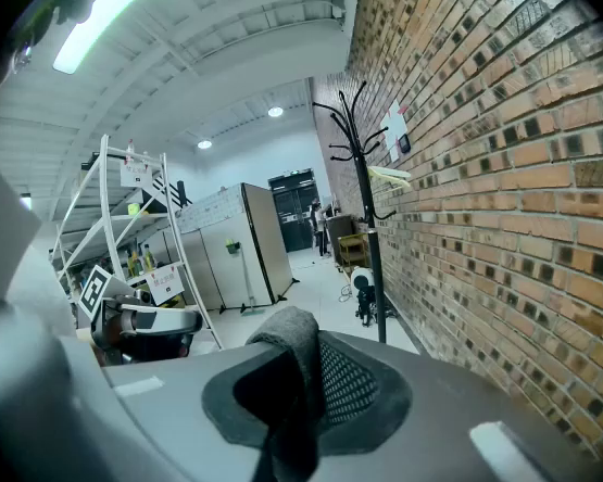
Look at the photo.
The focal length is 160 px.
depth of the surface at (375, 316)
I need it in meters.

Somewhere near 1.417m.

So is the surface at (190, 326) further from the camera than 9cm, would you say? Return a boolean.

true

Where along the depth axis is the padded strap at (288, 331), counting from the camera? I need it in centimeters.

About 9.3cm from the camera.

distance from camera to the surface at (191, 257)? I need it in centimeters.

Approximately 250.5cm.

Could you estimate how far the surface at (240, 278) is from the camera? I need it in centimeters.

Roughly 233.3cm.

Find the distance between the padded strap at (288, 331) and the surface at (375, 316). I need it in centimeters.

Around 166.1cm.

